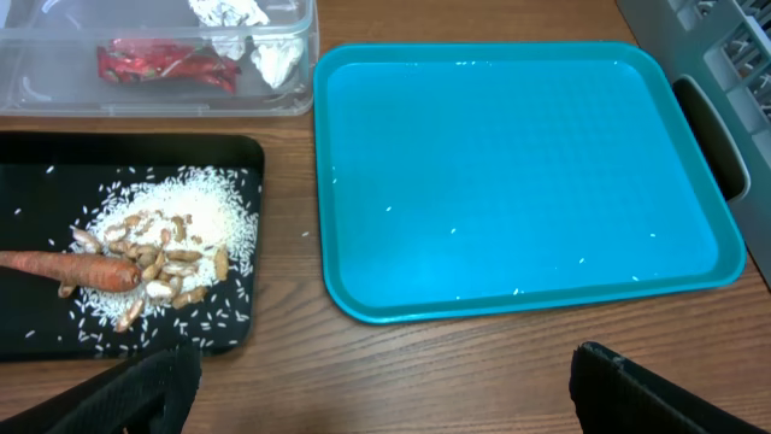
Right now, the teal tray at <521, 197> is 333 mm from the gripper tips.
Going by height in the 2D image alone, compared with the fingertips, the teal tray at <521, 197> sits higher.
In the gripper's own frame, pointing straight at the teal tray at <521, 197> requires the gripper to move down.
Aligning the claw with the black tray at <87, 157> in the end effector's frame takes 272 mm left and 33 mm down.
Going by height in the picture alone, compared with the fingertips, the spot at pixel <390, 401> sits lower.
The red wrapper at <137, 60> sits 363 mm from the gripper's fingertips.
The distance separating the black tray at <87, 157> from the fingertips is 385 mm.
